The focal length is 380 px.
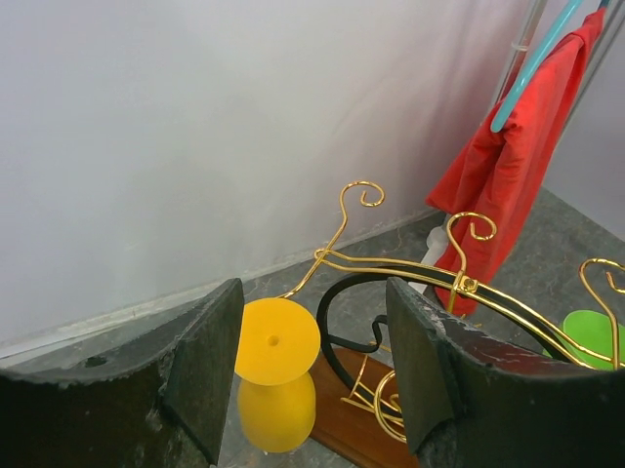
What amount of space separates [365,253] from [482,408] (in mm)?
667

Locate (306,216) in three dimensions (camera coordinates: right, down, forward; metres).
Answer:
(-0.021, -0.027, 0.636)

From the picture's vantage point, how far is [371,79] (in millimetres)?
522

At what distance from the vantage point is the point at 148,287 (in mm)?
584

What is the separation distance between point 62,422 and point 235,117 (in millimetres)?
453

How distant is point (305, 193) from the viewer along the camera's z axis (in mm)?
601

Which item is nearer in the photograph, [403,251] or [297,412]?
[297,412]

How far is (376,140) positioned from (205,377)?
549mm

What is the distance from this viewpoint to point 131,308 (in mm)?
594

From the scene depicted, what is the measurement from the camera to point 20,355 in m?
0.543

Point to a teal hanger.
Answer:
(532,70)

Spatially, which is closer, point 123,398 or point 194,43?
point 123,398

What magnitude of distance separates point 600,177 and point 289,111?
75.0cm

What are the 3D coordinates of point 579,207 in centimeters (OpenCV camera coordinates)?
(60.4, -6.1, 87.3)

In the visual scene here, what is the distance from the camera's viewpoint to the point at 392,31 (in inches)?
19.22

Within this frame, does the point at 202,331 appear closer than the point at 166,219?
Yes

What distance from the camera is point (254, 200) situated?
564mm

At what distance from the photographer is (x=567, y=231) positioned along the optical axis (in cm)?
80.7
